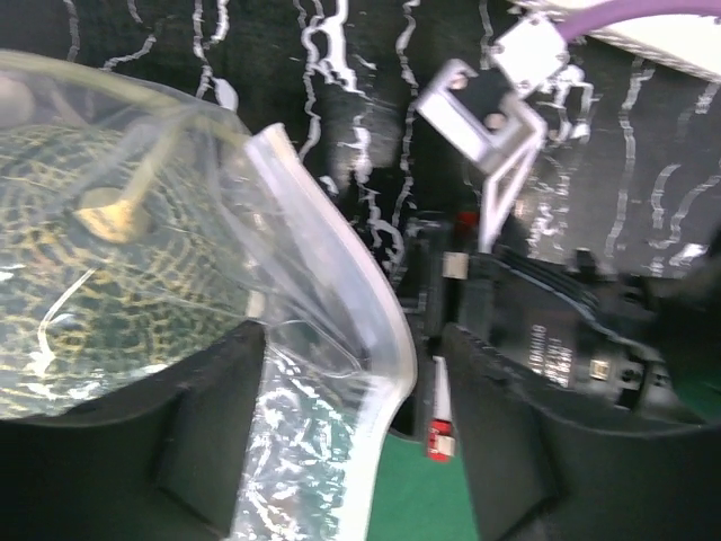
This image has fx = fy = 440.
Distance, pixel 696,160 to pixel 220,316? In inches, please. Close to 11.6 inches.
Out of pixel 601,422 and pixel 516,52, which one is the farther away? Pixel 516,52 lies farther out.
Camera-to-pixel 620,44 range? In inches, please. Depth: 9.1 inches.
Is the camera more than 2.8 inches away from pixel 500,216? yes
